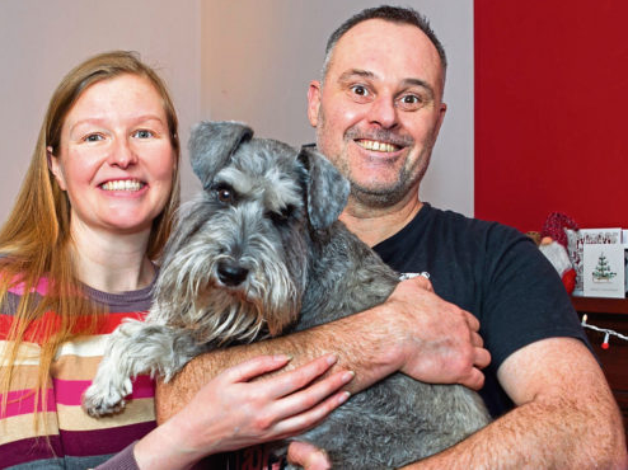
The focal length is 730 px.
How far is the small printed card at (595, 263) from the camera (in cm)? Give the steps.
Edges: (595, 228), (595, 297)
True size ≈ 32.0 cm
Size in pixels = 297 - 228 = 69 px
Depth = focal length * true size / size in pixels = 730 * 32.0 / 69 = 338.6 cm
